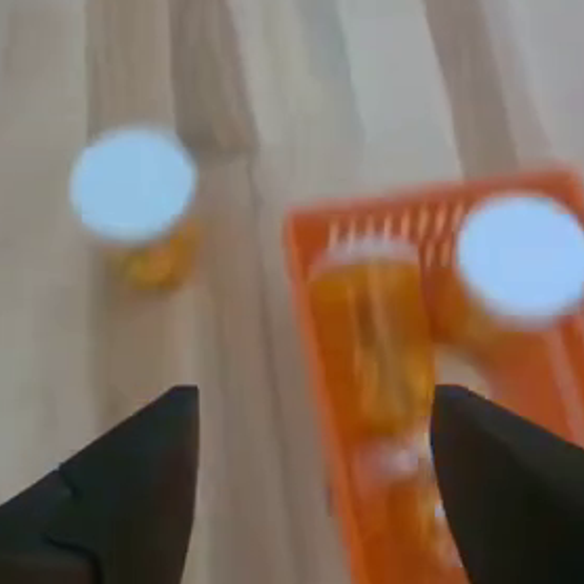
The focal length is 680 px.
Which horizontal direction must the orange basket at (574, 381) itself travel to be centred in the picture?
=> left
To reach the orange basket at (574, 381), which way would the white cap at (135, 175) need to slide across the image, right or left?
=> right
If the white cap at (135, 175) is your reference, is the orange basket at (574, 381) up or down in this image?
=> down
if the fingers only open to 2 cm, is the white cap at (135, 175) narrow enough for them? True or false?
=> false
